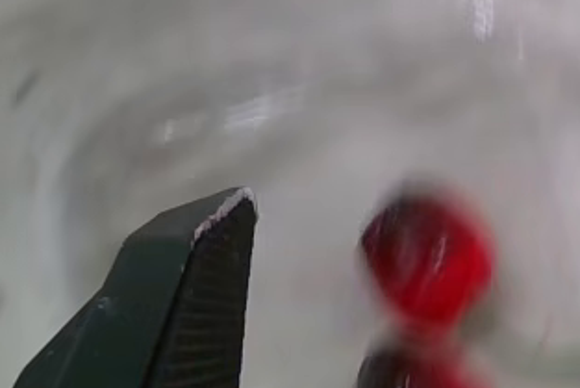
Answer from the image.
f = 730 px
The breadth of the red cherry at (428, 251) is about 3.2 cm.
